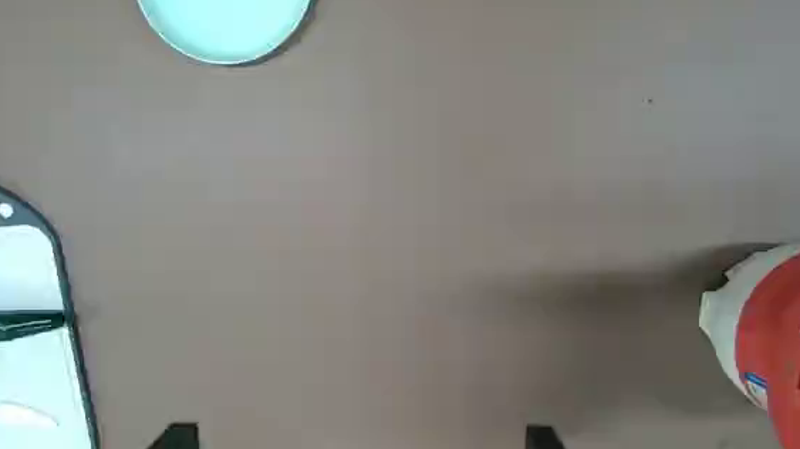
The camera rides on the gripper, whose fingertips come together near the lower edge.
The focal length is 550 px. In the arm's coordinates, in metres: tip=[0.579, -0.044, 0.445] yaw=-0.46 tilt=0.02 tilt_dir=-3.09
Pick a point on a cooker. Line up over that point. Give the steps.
Cooker: pixel (790, 348)
Going straight down, the gripper lands at: (402, 245)
Error right in the image ≈ 0.317 m
Error up in the image ≈ -0.066 m
Image right, in the arm's axes = (cos(yaw), sin(yaw)) = (cos(-0.46), sin(-0.46)) = (0.896, -0.444)
Image up, in the arm's axes = (-sin(yaw), cos(yaw)) = (0.444, 0.896)
Move = error right × image right + error up × image up = 0.317 × (0.896, -0.444) + (-0.066) × (0.444, 0.896) = (0.255, -0.200) m
Goal = tip + move = (0.579, -0.044) + (0.255, -0.200) = (0.834, -0.244) m
Distance to move = √(0.255² + (-0.200)²) = 0.324 m
Lined up before moving (within 0.02 m)? 0.324 ≥ 0.02, so no
